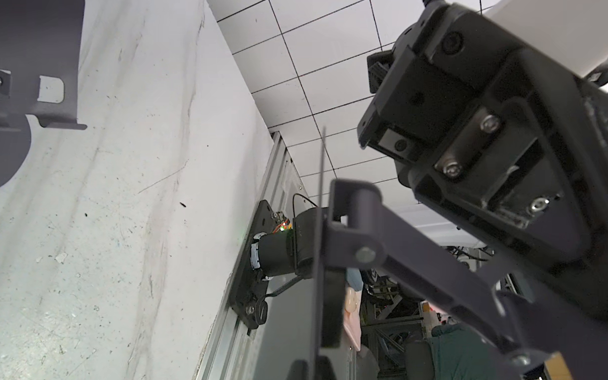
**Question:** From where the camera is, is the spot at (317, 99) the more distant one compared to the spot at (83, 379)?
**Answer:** yes

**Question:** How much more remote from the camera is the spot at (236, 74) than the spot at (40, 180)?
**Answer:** The spot at (236, 74) is farther by 360 mm.

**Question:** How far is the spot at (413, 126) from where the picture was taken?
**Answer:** That's 142 mm.

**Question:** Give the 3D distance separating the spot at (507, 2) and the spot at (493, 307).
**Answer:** It comes to 104 mm.

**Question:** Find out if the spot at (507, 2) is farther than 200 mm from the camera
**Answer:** no

